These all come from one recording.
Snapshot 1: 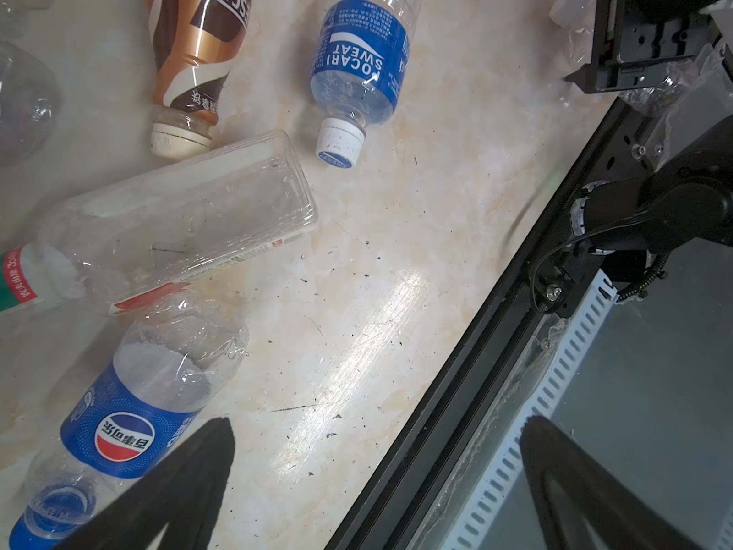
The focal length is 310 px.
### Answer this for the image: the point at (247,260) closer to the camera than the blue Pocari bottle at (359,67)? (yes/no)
No.

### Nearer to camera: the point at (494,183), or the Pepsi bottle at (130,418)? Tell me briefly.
Going with the Pepsi bottle at (130,418).

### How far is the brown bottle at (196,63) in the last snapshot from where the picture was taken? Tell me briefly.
Roughly 0.182m from the viewpoint.

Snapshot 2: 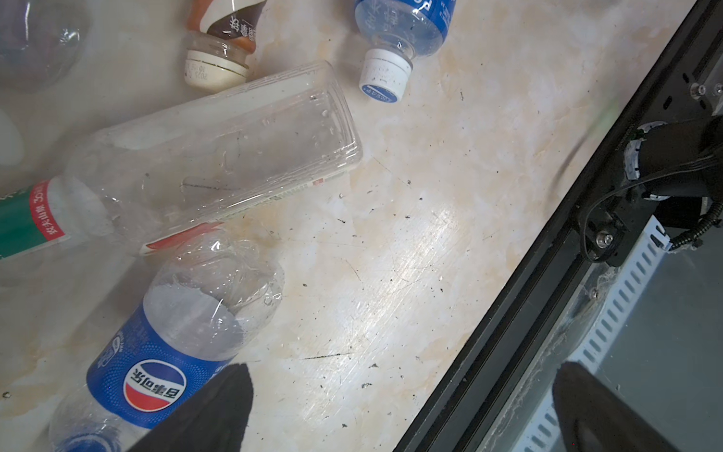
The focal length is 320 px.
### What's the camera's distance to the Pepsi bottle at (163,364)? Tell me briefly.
Approximately 0.176m.

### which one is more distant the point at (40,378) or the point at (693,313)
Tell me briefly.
That would be the point at (693,313).

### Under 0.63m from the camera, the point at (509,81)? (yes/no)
Yes.

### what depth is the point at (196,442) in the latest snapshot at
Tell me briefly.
0.082m.

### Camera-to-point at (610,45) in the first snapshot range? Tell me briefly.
About 0.218m from the camera.

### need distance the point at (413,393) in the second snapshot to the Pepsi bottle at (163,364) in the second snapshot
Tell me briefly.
About 0.177m, straight-line.

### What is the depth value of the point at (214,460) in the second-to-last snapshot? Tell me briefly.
Approximately 0.090m.

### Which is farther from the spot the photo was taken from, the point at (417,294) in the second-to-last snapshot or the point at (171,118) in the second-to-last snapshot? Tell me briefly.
Looks like the point at (417,294) in the second-to-last snapshot.

